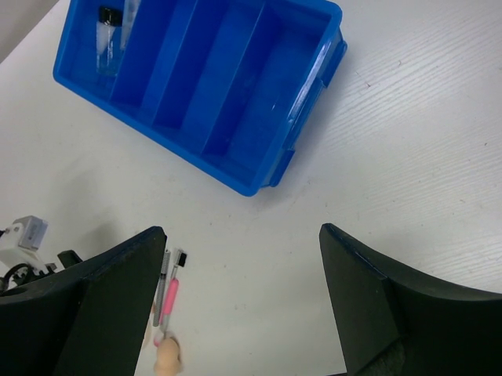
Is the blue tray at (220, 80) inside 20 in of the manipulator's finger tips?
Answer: Yes.
